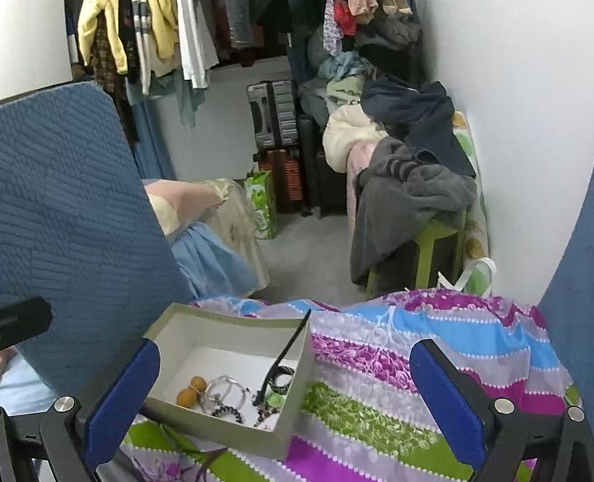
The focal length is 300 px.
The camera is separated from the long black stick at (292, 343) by 0.401 meters.
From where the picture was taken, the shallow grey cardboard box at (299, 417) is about 0.367 meters away.
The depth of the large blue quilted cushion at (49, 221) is 0.292 meters.
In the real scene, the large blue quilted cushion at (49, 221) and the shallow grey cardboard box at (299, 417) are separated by 0.432 meters, point to point.
